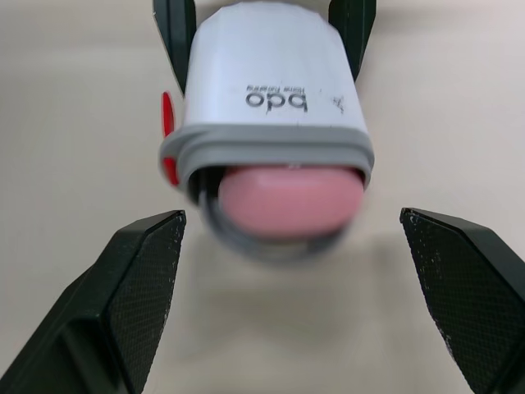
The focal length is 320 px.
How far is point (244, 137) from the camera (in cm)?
9.1
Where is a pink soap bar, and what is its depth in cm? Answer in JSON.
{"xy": [271, 201], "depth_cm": 9.1}
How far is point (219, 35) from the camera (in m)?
0.116
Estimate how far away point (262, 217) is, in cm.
9.2
